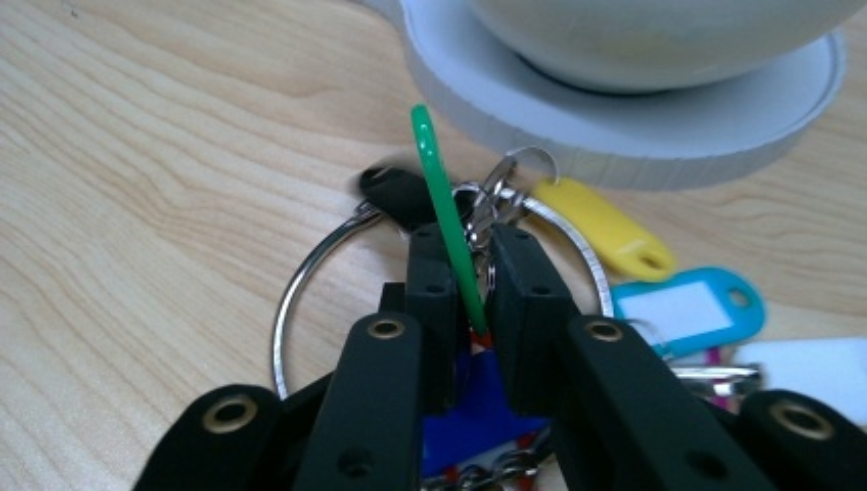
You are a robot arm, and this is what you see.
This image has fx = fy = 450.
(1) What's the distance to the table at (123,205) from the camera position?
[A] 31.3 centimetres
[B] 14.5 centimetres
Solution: [B] 14.5 centimetres
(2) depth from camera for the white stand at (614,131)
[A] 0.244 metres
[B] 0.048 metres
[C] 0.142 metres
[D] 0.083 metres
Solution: [C] 0.142 metres
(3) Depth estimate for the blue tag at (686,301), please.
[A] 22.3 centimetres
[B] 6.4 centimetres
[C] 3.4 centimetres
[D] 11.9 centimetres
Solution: [D] 11.9 centimetres
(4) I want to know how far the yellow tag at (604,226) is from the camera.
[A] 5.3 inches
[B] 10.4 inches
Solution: [A] 5.3 inches
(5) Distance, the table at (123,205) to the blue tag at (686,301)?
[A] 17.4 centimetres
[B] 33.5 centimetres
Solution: [A] 17.4 centimetres
